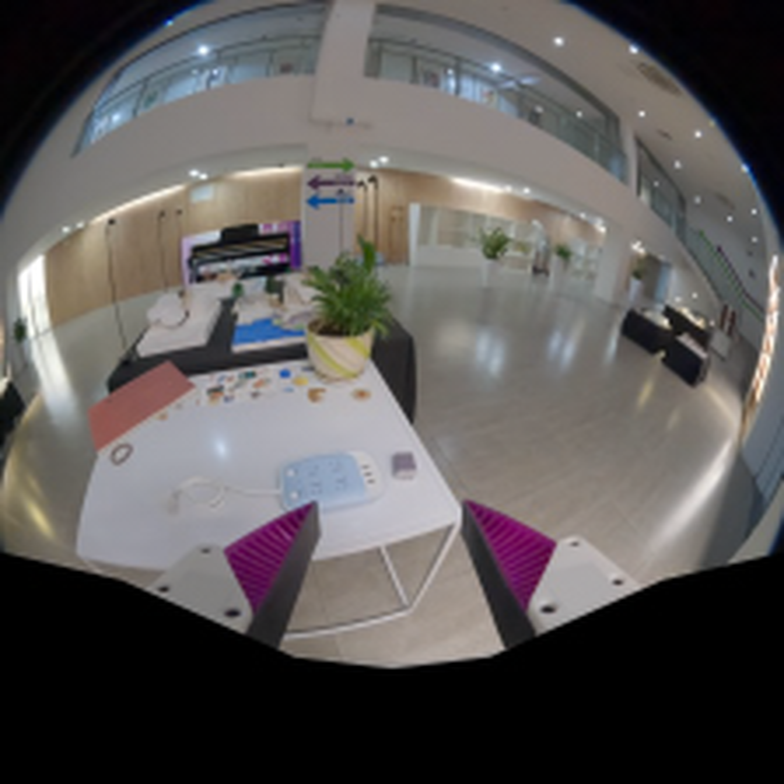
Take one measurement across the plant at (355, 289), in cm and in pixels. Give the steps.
Physical span ≈ 17.1 cm
Edges: (315, 295), (384, 285)
Span in pixels = √((384 − 315)² + (295 − 285)²) = 70 px
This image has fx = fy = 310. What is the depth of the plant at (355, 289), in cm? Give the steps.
Distance = focal length × physical span ÷ span in pixels = 310 × 17.1 ÷ 70 = 75.7 cm
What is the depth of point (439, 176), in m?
4.877
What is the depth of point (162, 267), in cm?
400.8
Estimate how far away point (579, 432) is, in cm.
201.2
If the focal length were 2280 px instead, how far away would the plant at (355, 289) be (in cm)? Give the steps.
Distance = focal length × physical span ÷ span in pixels = 2280 × 17.1 ÷ 70 = 557.0 cm
